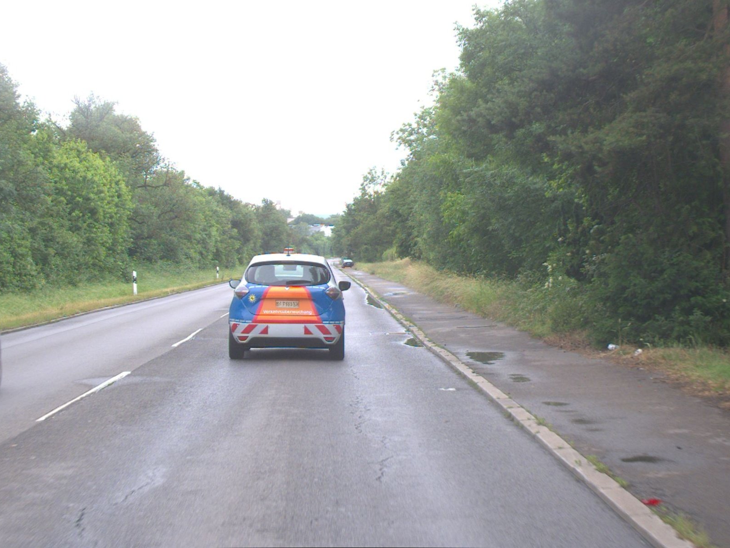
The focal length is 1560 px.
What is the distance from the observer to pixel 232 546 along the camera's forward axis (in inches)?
318

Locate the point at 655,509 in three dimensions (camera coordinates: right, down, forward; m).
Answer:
(1.69, 1.36, 9.11)

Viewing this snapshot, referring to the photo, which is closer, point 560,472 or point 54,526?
point 54,526

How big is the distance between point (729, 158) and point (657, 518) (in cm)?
1518

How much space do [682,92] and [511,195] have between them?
41.1 ft

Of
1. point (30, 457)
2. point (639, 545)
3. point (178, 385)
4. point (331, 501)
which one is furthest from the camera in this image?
point (178, 385)

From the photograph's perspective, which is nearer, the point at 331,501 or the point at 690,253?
the point at 331,501

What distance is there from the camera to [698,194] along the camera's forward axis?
72.4ft

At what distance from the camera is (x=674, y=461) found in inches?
439

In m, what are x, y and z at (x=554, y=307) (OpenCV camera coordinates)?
(3.44, 0.60, 28.46)

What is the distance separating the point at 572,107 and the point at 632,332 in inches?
128

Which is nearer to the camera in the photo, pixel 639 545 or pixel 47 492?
pixel 639 545

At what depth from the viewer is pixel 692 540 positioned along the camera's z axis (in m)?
7.98

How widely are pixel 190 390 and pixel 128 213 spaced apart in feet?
198

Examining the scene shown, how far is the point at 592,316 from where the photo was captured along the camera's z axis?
23074mm

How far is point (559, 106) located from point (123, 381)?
736 cm

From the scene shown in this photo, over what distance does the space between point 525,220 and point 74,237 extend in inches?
1387

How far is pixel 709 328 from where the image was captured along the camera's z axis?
68.1 ft

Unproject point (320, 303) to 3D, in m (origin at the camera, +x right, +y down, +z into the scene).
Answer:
(-0.63, 0.41, 21.87)

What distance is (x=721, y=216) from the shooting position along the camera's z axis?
2209cm

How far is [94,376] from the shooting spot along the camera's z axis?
2001 centimetres

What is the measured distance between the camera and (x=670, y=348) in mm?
21012

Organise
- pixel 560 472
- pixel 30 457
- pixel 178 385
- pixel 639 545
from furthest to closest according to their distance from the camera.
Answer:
pixel 178 385, pixel 30 457, pixel 560 472, pixel 639 545
